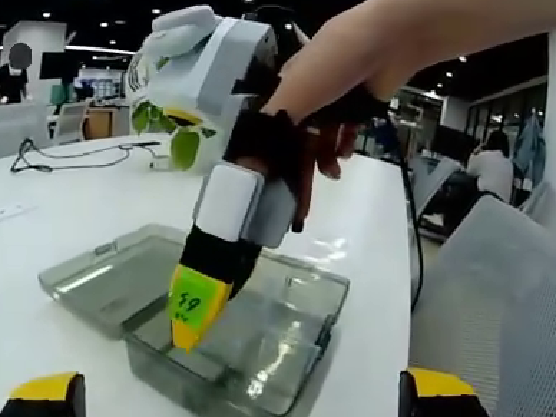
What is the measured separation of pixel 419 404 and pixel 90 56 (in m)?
6.229

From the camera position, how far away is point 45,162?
2.252ft

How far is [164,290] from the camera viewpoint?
237mm

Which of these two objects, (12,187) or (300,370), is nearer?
(300,370)

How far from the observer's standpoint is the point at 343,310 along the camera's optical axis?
0.309 m

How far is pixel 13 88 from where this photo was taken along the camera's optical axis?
2440 mm

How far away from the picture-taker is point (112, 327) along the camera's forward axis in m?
0.170

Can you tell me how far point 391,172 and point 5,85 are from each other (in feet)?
13.652

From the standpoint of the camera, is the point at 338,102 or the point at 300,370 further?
the point at 300,370

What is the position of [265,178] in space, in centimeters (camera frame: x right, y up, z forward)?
(-0.6, 1.5, 15.1)

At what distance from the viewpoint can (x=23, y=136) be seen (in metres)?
0.841

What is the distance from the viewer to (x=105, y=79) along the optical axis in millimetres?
4527

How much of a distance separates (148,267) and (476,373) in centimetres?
31.8

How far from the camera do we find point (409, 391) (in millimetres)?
85

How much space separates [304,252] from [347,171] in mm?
816

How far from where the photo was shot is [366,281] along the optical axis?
376 mm

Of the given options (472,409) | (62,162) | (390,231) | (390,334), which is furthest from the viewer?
(62,162)

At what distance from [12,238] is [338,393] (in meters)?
0.444

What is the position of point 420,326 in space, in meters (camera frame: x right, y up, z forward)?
(0.171, -0.130, 0.307)

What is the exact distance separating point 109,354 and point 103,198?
0.383m

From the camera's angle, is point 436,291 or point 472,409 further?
point 436,291

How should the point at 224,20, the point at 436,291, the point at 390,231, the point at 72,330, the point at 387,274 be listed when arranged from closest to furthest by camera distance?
1. the point at 224,20
2. the point at 72,330
3. the point at 436,291
4. the point at 387,274
5. the point at 390,231

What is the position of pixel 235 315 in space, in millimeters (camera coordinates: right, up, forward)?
(-38, -100, 268)
